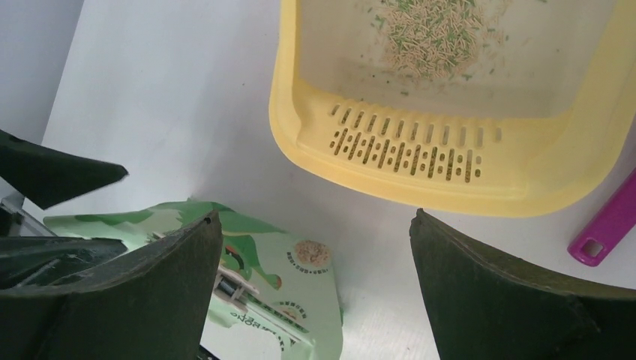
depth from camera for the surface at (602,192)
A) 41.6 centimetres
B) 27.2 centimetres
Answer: B) 27.2 centimetres
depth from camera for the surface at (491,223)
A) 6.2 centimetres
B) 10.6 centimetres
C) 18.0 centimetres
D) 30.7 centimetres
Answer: D) 30.7 centimetres
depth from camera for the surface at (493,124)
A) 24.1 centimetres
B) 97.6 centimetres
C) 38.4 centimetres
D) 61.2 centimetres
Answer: A) 24.1 centimetres
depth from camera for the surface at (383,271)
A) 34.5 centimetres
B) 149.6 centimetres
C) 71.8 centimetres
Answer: A) 34.5 centimetres
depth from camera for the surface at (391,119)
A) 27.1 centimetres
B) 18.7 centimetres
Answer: A) 27.1 centimetres
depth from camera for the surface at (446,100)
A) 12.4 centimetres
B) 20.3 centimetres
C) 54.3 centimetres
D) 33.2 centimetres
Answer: D) 33.2 centimetres
